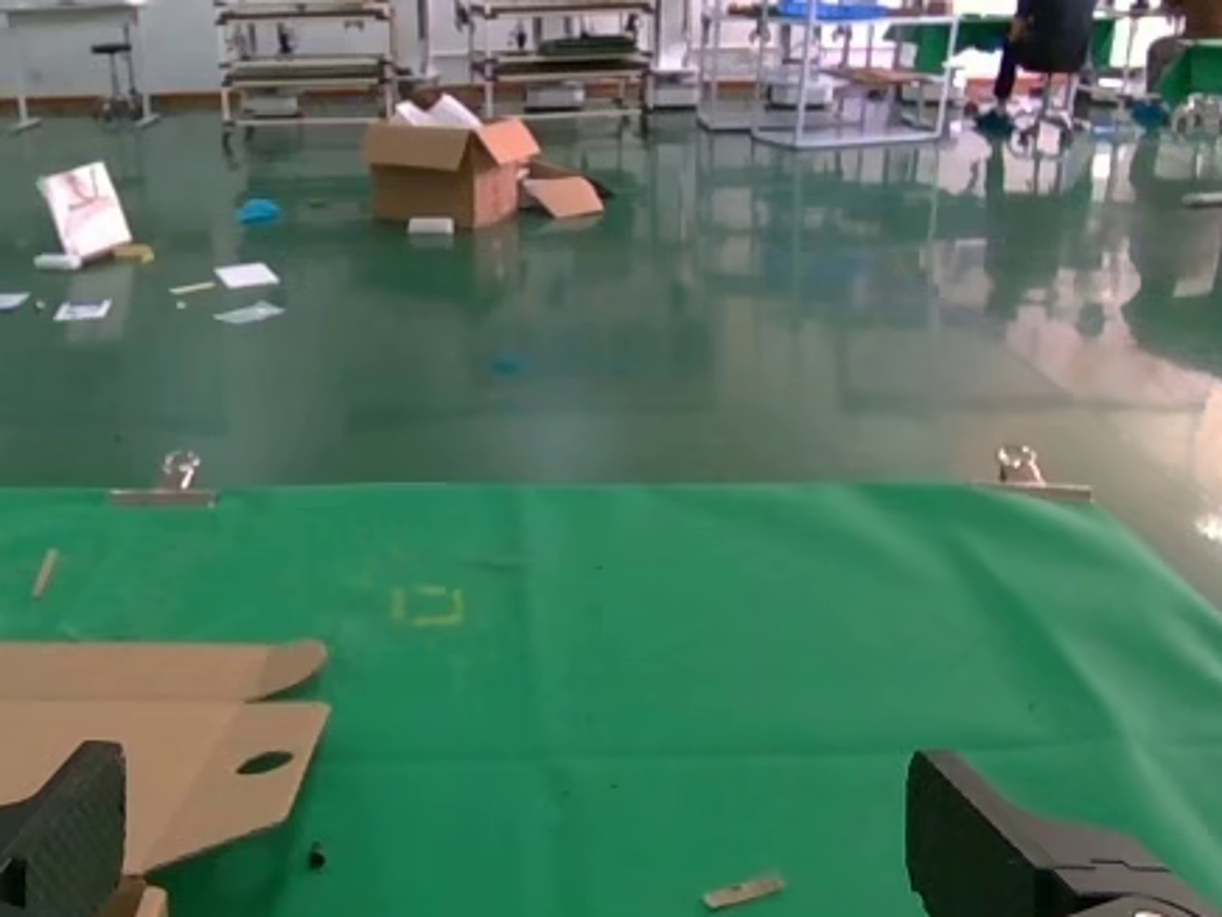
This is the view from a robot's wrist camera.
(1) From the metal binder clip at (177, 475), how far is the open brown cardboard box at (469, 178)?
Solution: 3.64 m
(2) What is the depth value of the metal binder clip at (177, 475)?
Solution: 0.80 m
